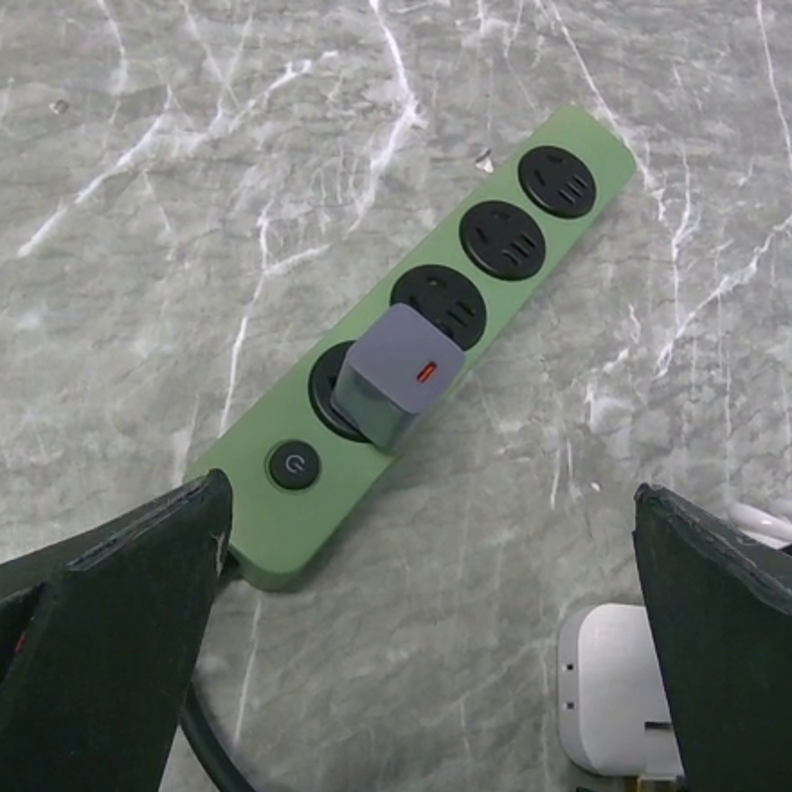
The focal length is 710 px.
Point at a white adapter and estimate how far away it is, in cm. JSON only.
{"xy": [614, 728], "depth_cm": 23.7}
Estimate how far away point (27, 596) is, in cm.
8.3
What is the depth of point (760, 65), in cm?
44.0
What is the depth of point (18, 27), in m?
0.276
